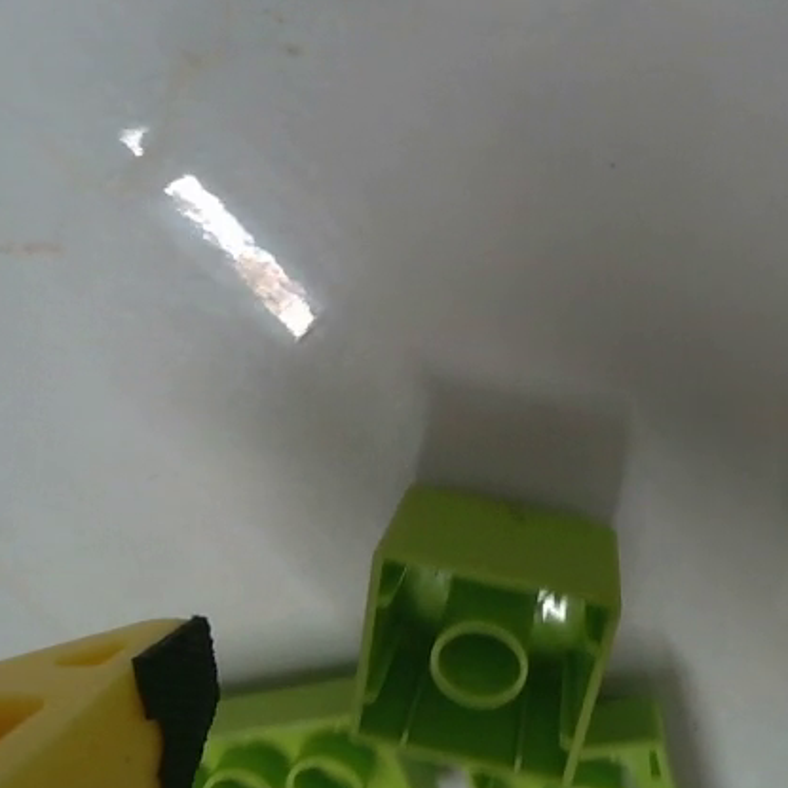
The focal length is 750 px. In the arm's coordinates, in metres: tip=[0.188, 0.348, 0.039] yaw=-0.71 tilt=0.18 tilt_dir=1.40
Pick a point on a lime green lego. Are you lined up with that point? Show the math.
Lime green lego: at (492, 595)
Spot straight below the gripper: (510, 631)
Gap right in the picture ≈ -0.003 m
Gap up in the picture ≈ 0.003 m
Picture right, in the arm's axes = (cos(yaw), sin(yaw)) = (cos(-0.71), sin(-0.71)) = (0.758, -0.652)
Picture up, in the arm's axes = (-sin(yaw), cos(yaw)) = (0.652, 0.758)
Move = gap right × picture right + gap up × picture up = -0.003 × (0.758, -0.652) + 0.003 × (0.652, 0.758) = (0.000, 0.004) m
Goal = tip + move = (0.188, 0.348) + (0.000, 0.004) = (0.188, 0.352) m
Length of the move = √(0.000² + 0.004²) = 0.004 m
Lined up (within 0.02 m)? 0.004 < 0.02, so yes
